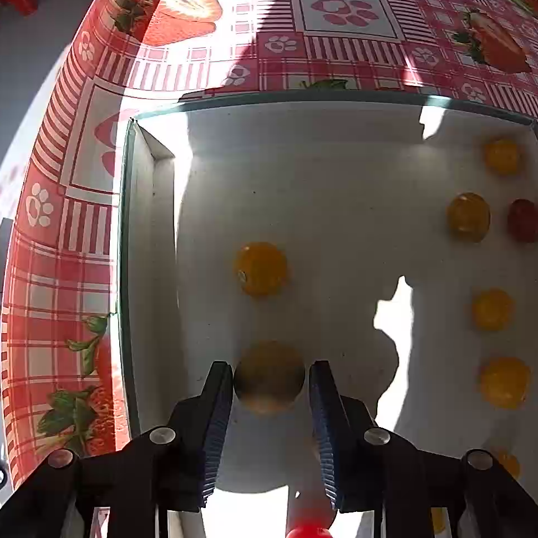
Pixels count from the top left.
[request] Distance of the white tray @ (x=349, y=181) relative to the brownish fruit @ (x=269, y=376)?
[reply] 3.8 inches
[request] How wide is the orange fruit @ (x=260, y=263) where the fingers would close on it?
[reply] 0.8 inches
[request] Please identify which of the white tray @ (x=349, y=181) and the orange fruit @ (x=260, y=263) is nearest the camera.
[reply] the orange fruit
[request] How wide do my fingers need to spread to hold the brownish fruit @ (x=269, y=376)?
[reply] 0.9 inches
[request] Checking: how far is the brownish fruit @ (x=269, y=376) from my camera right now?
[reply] 4.7 inches
